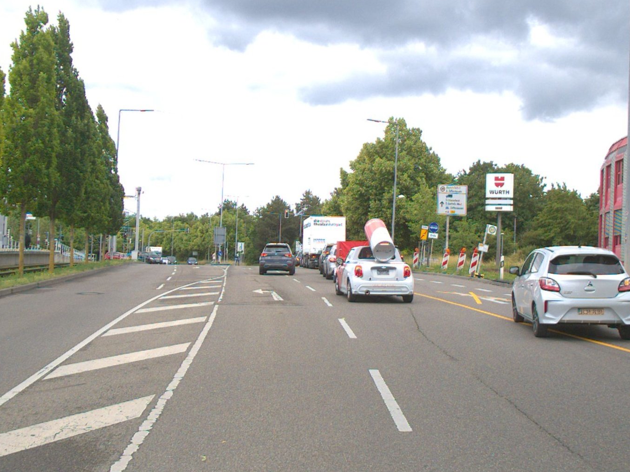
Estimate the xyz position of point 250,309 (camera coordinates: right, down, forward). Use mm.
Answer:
(-1408, 1536, 16396)

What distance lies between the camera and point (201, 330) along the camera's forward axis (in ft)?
40.4

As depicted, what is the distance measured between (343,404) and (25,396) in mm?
2999

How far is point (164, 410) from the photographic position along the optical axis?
6558 millimetres

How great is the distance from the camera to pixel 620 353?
1061 cm

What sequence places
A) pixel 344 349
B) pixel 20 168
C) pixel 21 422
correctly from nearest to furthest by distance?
1. pixel 21 422
2. pixel 344 349
3. pixel 20 168

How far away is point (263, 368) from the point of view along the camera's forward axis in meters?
8.94

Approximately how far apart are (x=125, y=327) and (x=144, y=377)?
4.70 meters

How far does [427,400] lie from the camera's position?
7226 mm

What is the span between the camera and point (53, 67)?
26.7 meters

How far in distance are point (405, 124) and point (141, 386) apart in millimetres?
59612

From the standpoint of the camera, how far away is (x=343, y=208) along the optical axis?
66.7 meters

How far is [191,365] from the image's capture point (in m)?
8.83

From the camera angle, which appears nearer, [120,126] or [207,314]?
[207,314]

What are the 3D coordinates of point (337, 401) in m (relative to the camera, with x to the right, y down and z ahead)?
(0.21, 1.51, 7.17)

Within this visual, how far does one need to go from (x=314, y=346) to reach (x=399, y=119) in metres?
56.8

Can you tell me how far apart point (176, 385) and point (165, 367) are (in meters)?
1.14

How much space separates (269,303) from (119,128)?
42500 millimetres

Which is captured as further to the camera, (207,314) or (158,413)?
(207,314)

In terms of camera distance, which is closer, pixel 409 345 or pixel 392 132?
pixel 409 345

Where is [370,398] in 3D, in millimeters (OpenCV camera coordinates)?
(538, 1503, 7251)

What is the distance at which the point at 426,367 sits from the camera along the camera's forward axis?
9.09 m

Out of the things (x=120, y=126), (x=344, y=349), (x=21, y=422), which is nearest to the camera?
(x=21, y=422)
